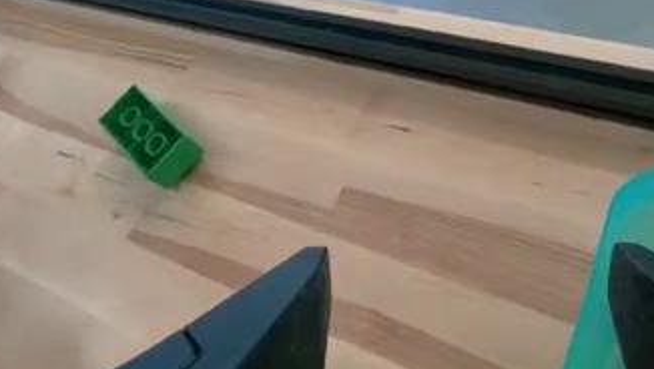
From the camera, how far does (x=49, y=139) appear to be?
1.545 feet

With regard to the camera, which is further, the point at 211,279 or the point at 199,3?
the point at 199,3

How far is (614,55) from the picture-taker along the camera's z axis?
0.308m

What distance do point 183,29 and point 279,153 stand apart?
141 millimetres

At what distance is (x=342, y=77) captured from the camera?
0.383m

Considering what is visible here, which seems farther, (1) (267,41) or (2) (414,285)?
(1) (267,41)

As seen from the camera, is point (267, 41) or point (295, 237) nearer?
point (295, 237)

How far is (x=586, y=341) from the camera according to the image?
0.248 meters

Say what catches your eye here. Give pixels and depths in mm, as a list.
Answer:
- green block [149, 133]: 396 mm

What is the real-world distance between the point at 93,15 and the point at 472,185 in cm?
34.0

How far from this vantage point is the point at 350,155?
0.357 m

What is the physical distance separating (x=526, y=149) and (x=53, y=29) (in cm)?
38.9

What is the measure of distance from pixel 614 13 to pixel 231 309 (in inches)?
55.47

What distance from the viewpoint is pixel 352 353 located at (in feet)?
1.011

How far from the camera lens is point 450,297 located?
298mm

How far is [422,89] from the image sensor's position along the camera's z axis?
35.4cm

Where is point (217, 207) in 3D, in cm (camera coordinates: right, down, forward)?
(-6.0, 1.3, 38.1)

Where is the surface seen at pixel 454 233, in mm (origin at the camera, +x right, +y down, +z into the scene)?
(62, 24, 310)
